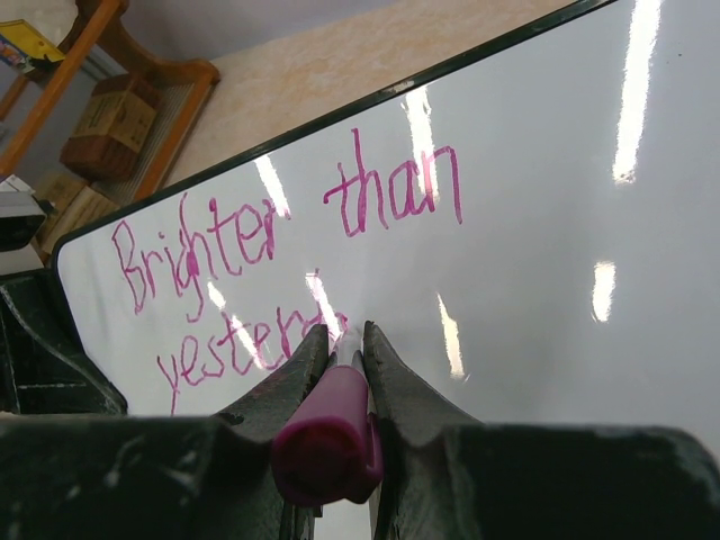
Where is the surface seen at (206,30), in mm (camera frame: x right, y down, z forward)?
(-239, -379, 681)

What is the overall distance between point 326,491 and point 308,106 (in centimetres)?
53.6

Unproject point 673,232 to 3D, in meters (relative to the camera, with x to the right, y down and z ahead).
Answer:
(0.115, -0.015, 0.159)

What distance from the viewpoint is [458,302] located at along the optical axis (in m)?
0.20

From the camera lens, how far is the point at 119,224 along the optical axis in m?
0.28

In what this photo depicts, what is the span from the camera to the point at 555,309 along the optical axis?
0.18m

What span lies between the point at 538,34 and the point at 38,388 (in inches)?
14.74

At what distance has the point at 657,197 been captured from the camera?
160 millimetres

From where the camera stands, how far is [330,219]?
0.22 metres

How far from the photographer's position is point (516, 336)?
18.8cm

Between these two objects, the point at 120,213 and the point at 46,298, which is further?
the point at 46,298

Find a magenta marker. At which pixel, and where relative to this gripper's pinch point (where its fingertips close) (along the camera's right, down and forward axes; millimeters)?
[329, 428], offset (-1, 2, -85)

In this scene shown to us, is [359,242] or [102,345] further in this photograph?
[102,345]

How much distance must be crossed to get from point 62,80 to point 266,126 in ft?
0.81

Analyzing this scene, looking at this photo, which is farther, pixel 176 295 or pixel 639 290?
pixel 176 295

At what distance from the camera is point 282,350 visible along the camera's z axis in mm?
243

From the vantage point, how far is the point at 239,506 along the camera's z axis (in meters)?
0.04

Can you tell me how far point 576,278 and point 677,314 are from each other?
3.7 centimetres
